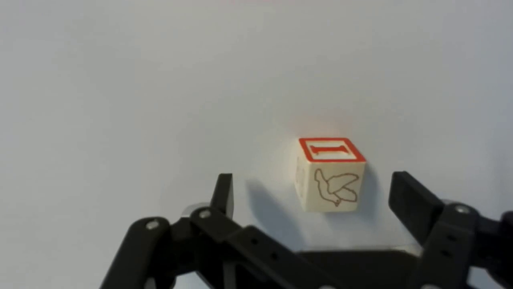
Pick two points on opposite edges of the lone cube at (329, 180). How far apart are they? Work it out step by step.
True size ~ 4.0 cm
Edge pixels: (329, 211), (331, 137)
Size in the image = sqrt((331 - 329)**2 + (211 - 137)**2) = 74 px
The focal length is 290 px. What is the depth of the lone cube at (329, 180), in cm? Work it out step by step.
Distance from the camera = focal length * true size / size in the image = 290 * 4.0 / 74 = 15.7 cm
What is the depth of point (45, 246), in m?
0.188
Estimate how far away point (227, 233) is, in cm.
9.9
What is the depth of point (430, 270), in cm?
7.6
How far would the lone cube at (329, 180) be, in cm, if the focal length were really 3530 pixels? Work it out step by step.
Distance from the camera = focal length * true size / size in the image = 3530 * 4.0 / 74 = 190.8 cm
